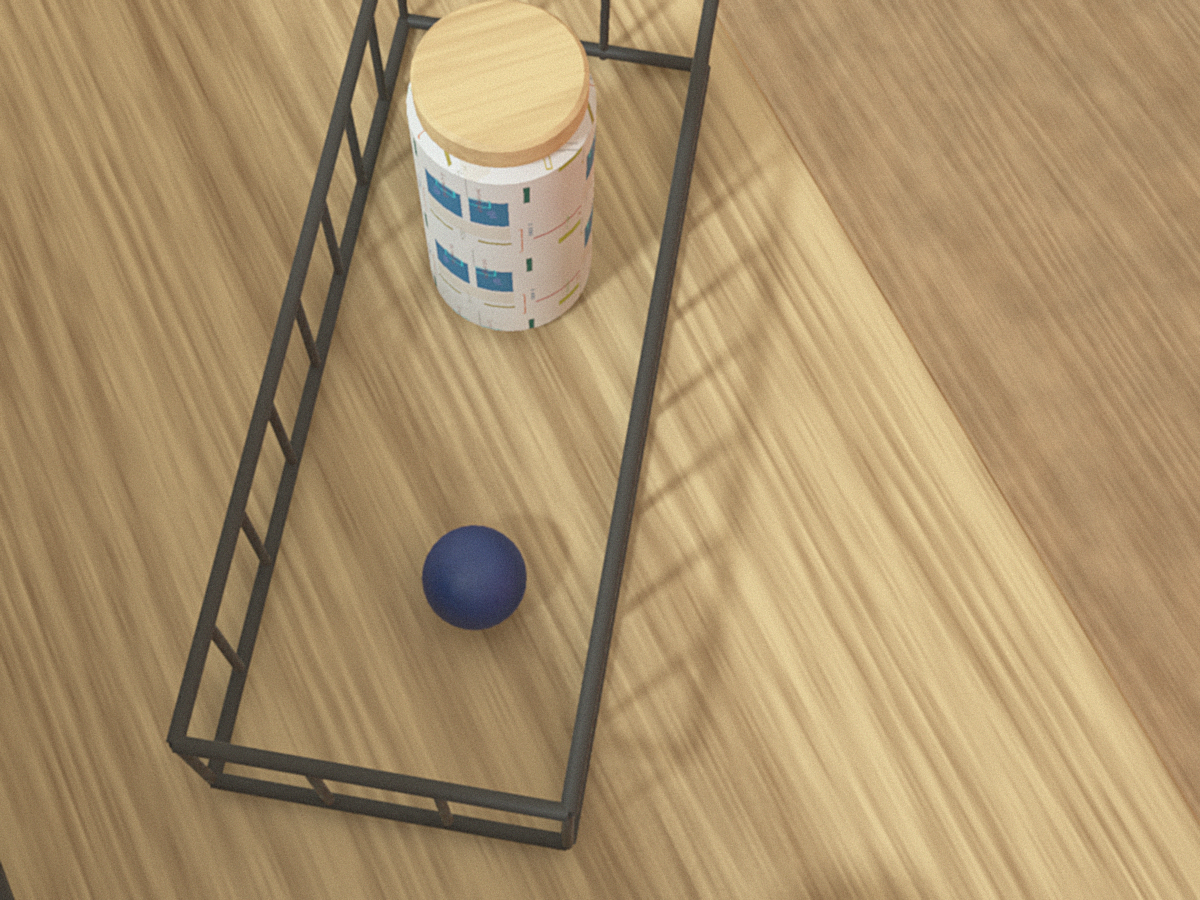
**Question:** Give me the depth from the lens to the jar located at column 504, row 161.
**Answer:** 62.9 centimeters

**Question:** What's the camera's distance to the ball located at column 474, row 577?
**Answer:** 67.9 centimeters

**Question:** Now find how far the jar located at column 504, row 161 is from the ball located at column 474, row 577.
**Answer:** 16.4 centimeters

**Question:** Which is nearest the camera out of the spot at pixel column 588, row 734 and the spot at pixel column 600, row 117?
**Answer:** the spot at pixel column 588, row 734

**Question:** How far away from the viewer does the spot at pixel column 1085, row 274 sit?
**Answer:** 172.6 centimeters

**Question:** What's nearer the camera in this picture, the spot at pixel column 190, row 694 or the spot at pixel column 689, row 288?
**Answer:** the spot at pixel column 190, row 694

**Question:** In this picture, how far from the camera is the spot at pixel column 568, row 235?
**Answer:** 69.9 centimeters

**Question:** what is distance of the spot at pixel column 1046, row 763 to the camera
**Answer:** 70.0 centimeters

